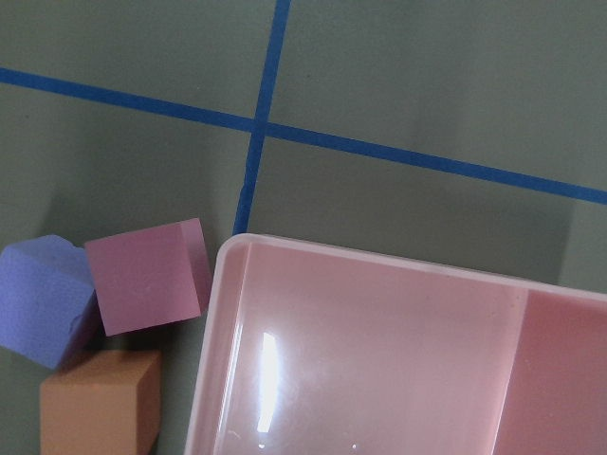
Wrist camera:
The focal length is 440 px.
> Please compute the straight-line distance between the spot at (x=495, y=335) and the spot at (x=115, y=123). I need it in centimetres.
About 33.0 centimetres.
> Looking at this photo, what's the depth of the spot at (x=7, y=100) in centimetres?
About 31.1 centimetres.
> How far does the camera sit from the spot at (x=115, y=123) in centimetres?
About 31.6 centimetres.
> Report the point-to-point distance between the spot at (x=357, y=117) and the spot at (x=7, y=100). I need it in centimetres.
About 25.2 centimetres.
